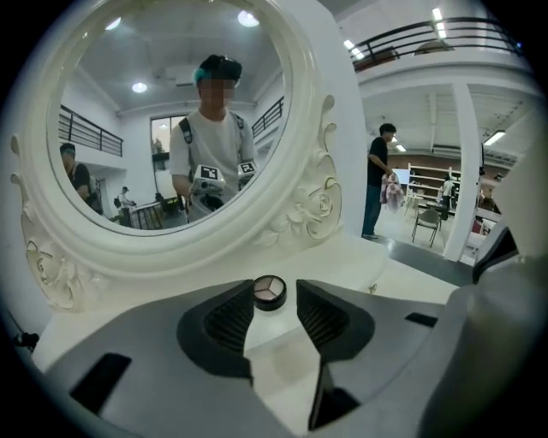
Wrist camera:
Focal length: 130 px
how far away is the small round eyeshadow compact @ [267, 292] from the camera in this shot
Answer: Around 15.0 cm
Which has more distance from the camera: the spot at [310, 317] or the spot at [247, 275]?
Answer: The spot at [247, 275]
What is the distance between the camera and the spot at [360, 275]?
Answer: Around 17.6 cm
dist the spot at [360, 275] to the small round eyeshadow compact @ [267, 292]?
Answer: Around 15.2 cm
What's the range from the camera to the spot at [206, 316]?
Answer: Around 4.7 cm
